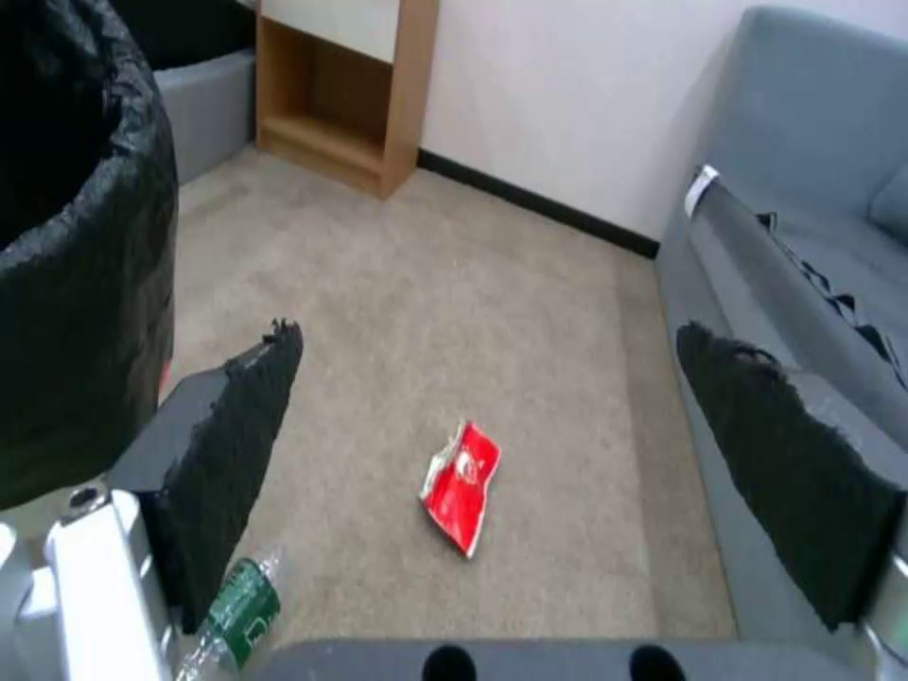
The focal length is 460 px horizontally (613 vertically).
How far back from the lens is the red snack packet? Round it. Write numbers in words.
Answer:
Twenty-five inches.
Check whether the width of the red snack packet is under 2 inches. Yes or no?
Answer:
No.
